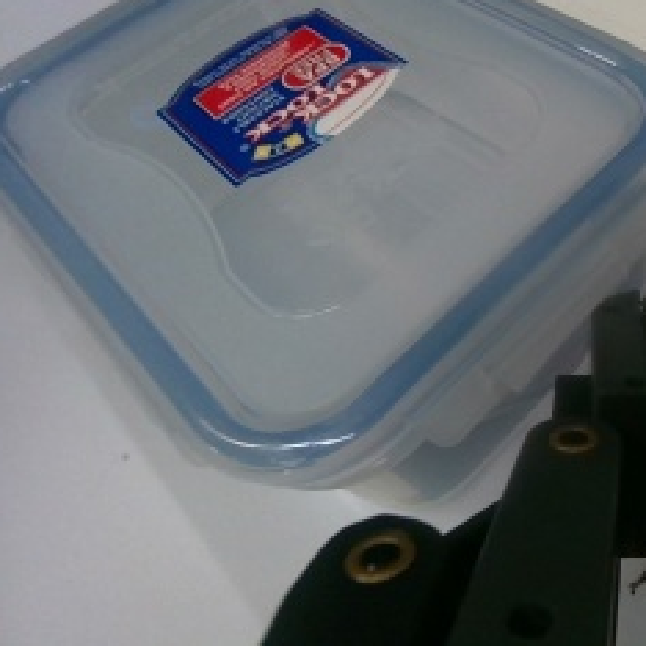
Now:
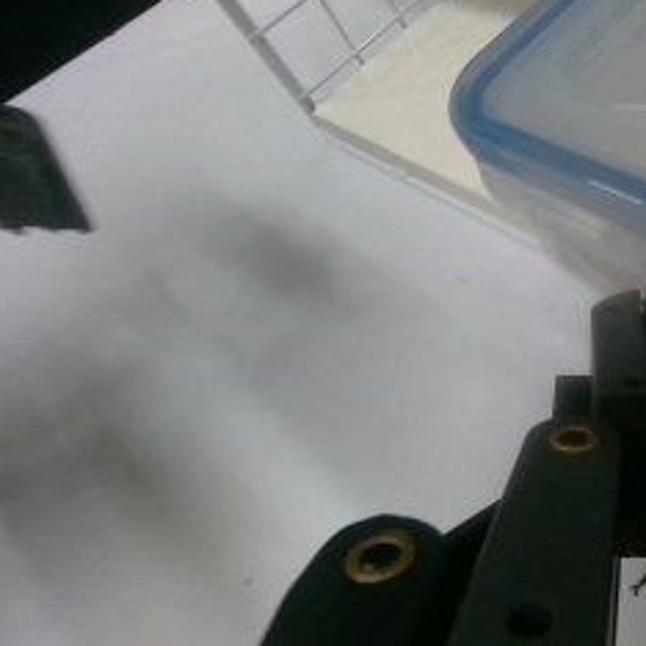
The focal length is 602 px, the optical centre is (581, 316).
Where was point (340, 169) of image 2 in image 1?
hidden
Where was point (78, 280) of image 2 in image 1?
out of view
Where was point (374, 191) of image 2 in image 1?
hidden
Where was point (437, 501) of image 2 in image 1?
hidden
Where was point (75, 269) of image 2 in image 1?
out of view
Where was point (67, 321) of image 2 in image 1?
out of view
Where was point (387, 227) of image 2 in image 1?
hidden
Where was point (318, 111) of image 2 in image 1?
out of view
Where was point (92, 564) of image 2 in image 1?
out of view
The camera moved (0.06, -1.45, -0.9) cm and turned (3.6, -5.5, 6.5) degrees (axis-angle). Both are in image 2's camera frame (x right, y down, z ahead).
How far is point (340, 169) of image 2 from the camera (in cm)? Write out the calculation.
Match in image 1: hidden, so can't triangulate
Depth by eye ≈ 23.1 cm
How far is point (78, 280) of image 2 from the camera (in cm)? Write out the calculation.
Match in image 1: out of view, so can't triangulate
Depth by eye ≈ 23.3 cm
